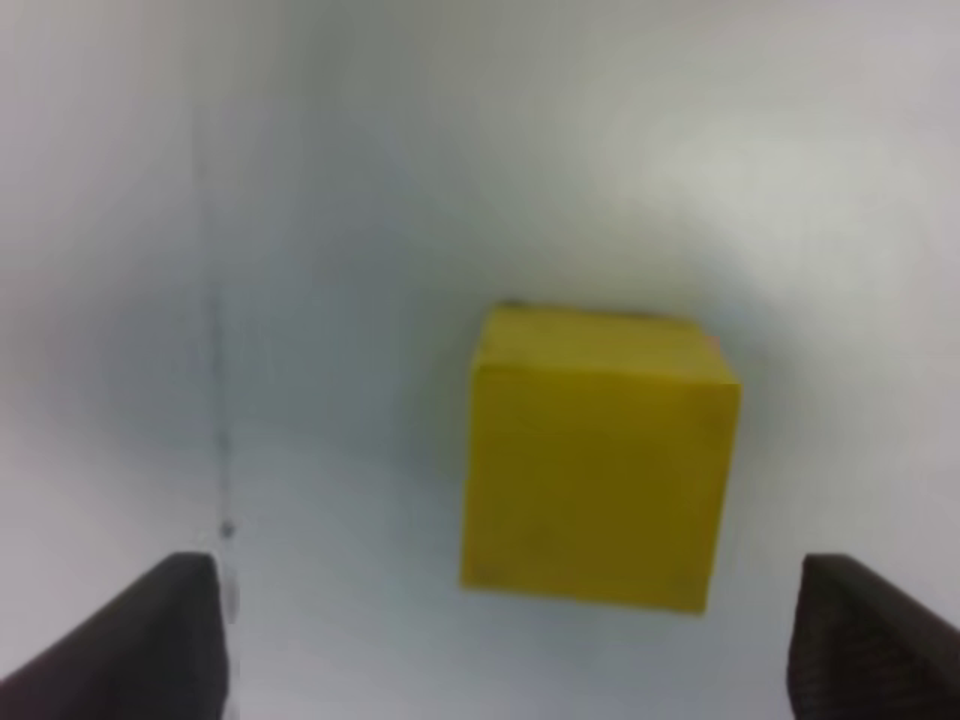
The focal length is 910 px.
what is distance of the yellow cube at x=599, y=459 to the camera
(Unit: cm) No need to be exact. 15cm
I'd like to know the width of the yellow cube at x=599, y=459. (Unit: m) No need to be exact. 0.04m
